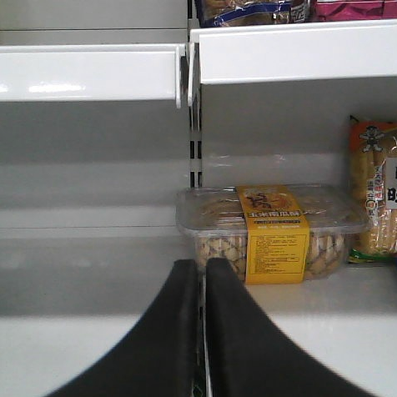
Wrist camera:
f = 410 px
true width of the yellow label at [270, 234]:
7.2 centimeters
